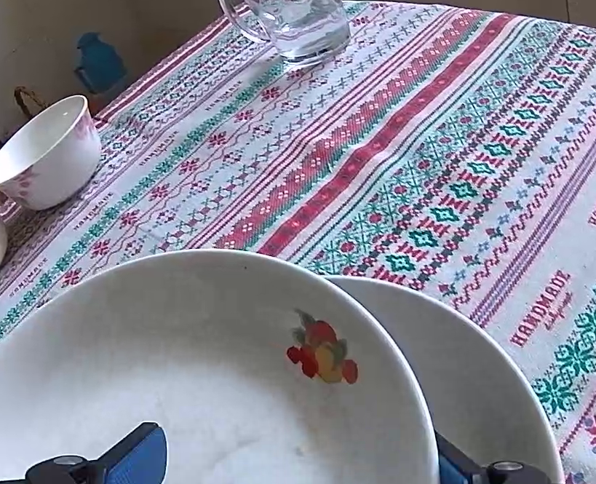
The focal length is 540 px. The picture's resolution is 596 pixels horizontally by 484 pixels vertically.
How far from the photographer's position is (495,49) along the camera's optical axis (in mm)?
339

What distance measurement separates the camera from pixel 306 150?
329 millimetres

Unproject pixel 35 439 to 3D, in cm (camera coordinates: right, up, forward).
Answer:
(-9.3, -6.7, 16.6)

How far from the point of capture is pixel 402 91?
339 millimetres

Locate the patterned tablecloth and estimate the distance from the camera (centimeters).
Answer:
[526,162], 25.5 centimeters

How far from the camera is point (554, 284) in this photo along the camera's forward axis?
0.203 metres

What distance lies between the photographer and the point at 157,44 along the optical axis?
178.4 centimetres

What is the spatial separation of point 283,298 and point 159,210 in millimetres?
208

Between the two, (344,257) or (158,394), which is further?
(344,257)

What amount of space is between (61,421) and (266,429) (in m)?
0.076

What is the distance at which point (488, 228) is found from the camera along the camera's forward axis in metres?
0.236

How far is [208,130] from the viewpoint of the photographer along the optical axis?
39.5cm

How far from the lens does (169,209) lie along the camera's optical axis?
0.344 meters

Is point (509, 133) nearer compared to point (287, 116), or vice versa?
point (509, 133)

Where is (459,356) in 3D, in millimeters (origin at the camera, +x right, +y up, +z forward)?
(47, -33, 151)

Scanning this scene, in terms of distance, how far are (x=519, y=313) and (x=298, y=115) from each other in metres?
0.217

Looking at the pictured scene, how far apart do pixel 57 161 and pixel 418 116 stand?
0.259 metres

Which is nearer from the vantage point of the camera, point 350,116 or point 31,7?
point 350,116
